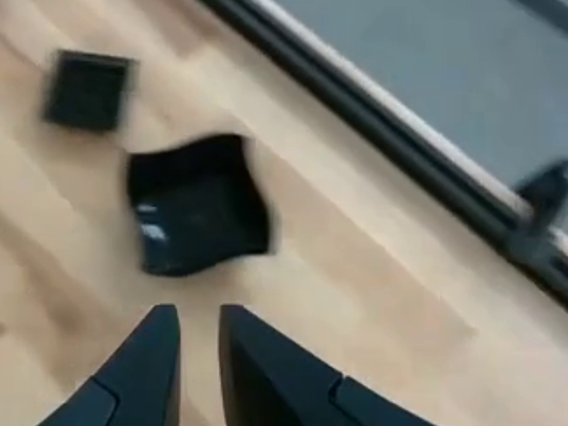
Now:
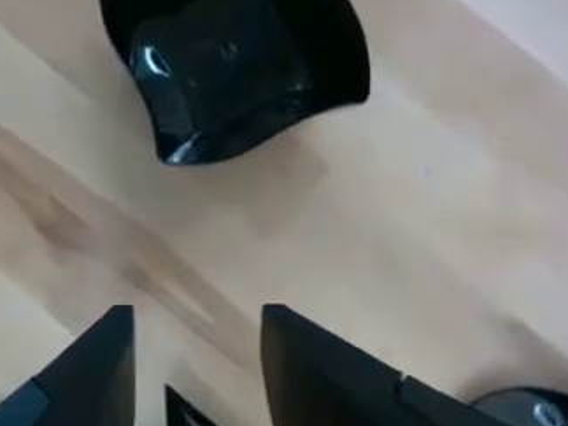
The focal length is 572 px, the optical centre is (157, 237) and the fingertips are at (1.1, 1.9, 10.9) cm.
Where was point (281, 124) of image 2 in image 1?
[220, 258]
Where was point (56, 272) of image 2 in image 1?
[57, 346]
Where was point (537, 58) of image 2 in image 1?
[390, 253]
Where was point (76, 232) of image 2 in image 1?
[78, 322]
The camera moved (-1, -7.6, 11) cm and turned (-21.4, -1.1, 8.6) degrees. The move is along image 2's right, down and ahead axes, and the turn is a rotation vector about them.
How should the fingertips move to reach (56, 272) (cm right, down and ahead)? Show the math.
Match in image 1: (57, 346)
Lens distortion: small
Without the rotation = (57, 346) rotated by (21.4, 1.1, -8.6) degrees = (70, 144)
Disparity in y = 144 − 272 = -128 px
Pixels from centre = 144 − 237 = -93 px
Depth = (focal length × move down − pixels from centre × move ahead) ÷ disparity = (572 × (-7.6) − (-93) × 11) ÷ (-128) = (-4347.2 − (-1023)) ÷ (-128) = -3324.2 ÷ (-128) = 26.0 cm
Right of the camera = (x − centre x) × depth ÷ focal length = (56 − 157) × 26.0 ÷ 572 = -4.6 cm
Down from the camera = (y − centre y) × depth ÷ focal length = (272 − 237) × 26.0 ÷ 572 = 1.6 cm
Offset = (right, down, depth) − fingertips = (-4.6, 1.6, 26.0) − (1.1, 1.9, 10.9) = (-5.7, -0.3, 15.1) cm
Between the fingers? no
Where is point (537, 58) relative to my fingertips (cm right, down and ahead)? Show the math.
Match in image 1: (390, 253)
Lens distortion: small
Without the rotation = (390, 253) rotated by (21.4, 1.1, -8.6) degrees = (404, -9)
Disparity in x = 404 − 537 = -133 px
Pixels from centre = 404 − 157 = 247 px
Depth = (focal length × move right − pixels from centre × move ahead) ÷ disparity = (572 × (-1) − 247 × 11) ÷ (-133) = (-572 − 2717) ÷ (-133) = -3289 ÷ (-133) = 24.7 cm
Right of the camera ≈ 16.6 cm
Down from the camera ≈ -7.8 cm
Offset = (right, down, depth) − fingertips = (16.6, -7.8, 24.7) − (1.1, 1.9, 10.9) = (15.5, -9.7, 13.8) cm
Between the fingers? no
